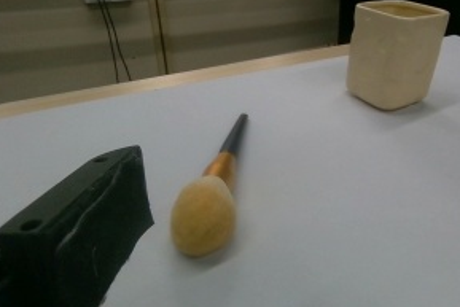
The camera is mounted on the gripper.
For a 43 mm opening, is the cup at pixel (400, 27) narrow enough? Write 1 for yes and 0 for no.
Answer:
0
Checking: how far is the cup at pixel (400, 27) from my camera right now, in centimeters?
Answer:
35
